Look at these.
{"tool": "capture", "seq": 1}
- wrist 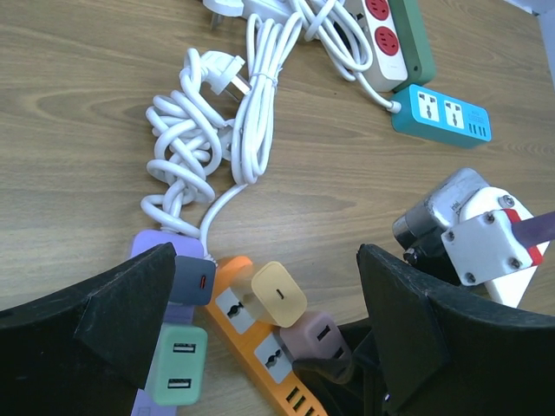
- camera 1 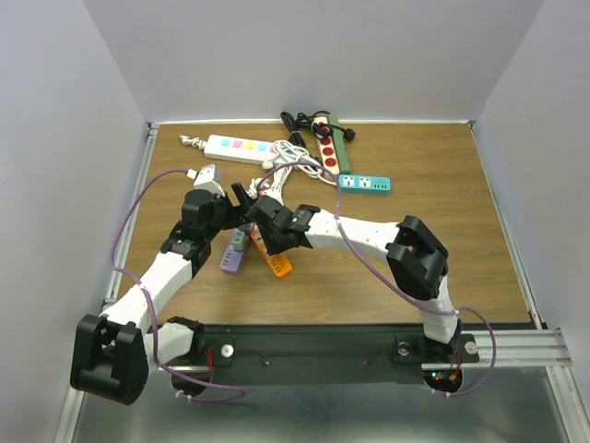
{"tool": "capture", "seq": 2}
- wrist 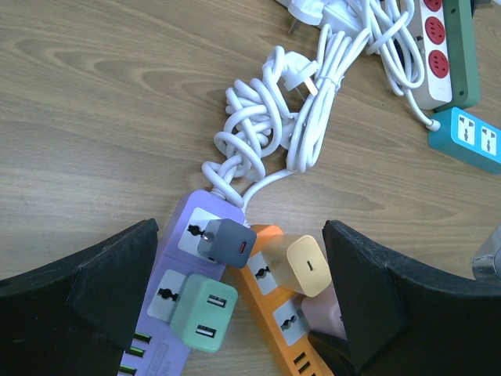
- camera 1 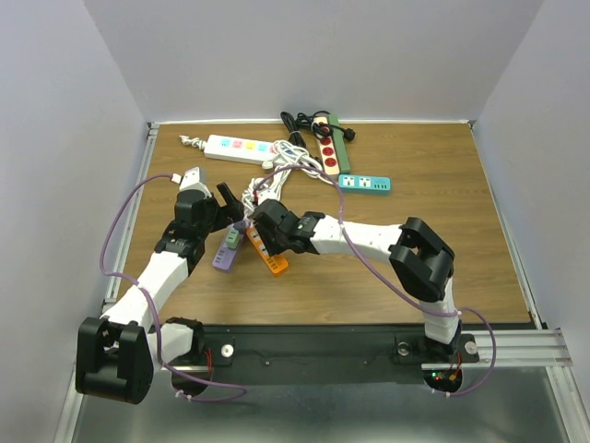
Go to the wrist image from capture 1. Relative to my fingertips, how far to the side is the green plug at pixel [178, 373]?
Left 0.050 m.
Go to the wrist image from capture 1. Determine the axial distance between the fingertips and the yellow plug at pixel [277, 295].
Roughly 0.017 m.
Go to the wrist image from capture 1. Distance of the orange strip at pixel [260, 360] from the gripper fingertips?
Roughly 0.136 m.
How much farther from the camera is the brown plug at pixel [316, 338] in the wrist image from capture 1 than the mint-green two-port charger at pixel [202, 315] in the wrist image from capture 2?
0.038 m.
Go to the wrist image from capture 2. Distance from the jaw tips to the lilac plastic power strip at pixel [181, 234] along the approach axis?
Roughly 0.028 m.
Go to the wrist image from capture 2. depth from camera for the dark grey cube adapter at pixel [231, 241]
Roughly 0.201 m.
